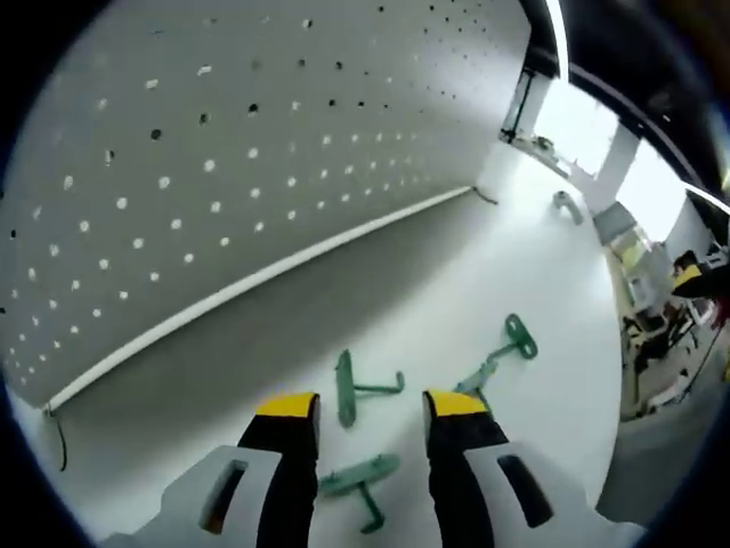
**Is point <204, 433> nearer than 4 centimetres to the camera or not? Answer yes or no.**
No.

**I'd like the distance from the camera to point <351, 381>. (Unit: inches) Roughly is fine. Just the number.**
5

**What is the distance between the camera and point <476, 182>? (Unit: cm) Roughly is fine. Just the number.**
41

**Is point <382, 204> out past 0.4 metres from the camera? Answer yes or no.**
No.

